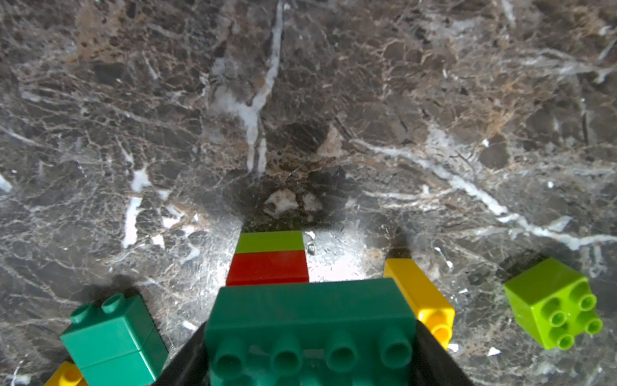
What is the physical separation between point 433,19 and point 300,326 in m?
0.130

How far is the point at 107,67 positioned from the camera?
11.0 cm

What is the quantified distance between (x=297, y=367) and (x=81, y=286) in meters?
0.126

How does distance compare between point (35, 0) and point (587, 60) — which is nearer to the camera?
point (35, 0)

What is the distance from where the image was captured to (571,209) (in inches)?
5.95

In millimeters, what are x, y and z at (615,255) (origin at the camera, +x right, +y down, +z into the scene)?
(183, 34, 163)

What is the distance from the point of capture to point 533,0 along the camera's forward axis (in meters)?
0.119

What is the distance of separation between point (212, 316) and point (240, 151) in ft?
0.225

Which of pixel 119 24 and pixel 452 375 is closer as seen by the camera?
pixel 452 375

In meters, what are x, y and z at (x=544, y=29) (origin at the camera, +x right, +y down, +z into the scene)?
(0.111, -0.072, 0.123)

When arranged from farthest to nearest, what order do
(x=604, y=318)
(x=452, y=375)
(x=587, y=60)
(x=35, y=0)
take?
(x=604, y=318), (x=587, y=60), (x=35, y=0), (x=452, y=375)

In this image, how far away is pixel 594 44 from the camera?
0.127m

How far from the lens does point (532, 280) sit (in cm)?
15.3

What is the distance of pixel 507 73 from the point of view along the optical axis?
127 millimetres

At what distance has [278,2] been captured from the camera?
109mm

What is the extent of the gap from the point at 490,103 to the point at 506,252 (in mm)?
80

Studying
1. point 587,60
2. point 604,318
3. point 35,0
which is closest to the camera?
point 35,0

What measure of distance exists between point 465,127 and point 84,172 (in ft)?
0.598

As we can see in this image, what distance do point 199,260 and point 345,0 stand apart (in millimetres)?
134

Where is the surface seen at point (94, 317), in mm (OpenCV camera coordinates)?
(-102, 55, 128)

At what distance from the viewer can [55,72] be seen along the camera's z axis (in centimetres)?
10.9

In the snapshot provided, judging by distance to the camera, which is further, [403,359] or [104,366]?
[104,366]

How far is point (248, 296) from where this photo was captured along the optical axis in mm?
89
